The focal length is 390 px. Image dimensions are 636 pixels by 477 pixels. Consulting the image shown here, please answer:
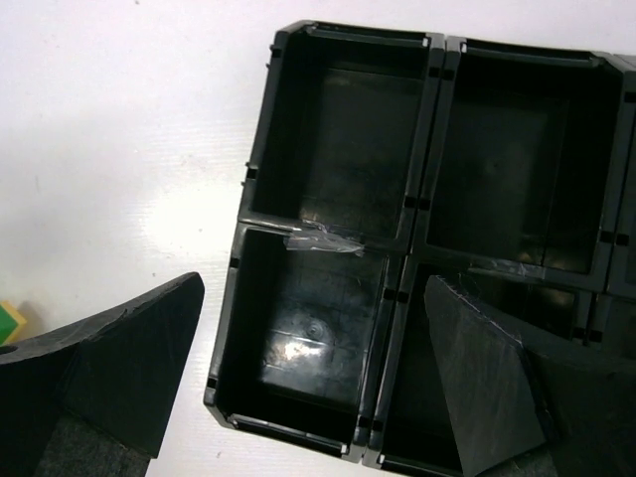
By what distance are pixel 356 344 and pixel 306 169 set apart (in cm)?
16.1

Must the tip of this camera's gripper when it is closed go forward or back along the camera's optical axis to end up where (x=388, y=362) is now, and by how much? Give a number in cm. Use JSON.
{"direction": "forward", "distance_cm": 11.2}

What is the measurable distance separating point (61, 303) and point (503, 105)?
1.510 ft

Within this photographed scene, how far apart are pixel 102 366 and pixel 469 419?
0.303ft

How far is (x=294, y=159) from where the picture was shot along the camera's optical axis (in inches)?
13.58

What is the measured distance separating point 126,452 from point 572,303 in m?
0.258

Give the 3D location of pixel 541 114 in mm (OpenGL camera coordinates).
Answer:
(181, 103, -326)

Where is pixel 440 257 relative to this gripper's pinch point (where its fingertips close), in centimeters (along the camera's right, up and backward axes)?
(8.0, 0.5, -10.4)

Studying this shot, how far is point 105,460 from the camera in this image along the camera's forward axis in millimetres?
88

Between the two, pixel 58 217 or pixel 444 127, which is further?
pixel 58 217

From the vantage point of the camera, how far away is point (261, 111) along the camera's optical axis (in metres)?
0.278

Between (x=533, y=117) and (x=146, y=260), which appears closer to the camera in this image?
(x=533, y=117)

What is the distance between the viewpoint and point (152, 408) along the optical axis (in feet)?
0.361

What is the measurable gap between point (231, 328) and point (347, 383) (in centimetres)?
12.3

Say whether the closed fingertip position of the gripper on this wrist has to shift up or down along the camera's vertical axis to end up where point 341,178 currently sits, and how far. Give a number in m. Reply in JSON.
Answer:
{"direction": "up", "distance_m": 0.070}

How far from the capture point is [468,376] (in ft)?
0.341

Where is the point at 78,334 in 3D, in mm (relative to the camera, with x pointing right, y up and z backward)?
(-56, -22, -88)

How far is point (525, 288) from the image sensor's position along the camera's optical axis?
0.321 metres

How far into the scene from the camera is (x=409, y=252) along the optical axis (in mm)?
256

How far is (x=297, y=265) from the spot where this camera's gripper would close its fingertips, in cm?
20.2

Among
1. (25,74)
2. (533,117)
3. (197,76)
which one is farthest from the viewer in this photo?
(25,74)

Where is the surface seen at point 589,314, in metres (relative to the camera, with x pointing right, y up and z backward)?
(0.166, -0.049, -0.243)

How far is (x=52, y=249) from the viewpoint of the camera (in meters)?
0.393

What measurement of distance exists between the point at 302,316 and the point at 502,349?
0.276 metres

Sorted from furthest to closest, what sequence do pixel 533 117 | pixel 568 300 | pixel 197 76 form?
1. pixel 197 76
2. pixel 533 117
3. pixel 568 300

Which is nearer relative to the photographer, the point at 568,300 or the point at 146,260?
the point at 568,300

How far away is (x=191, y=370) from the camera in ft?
1.206
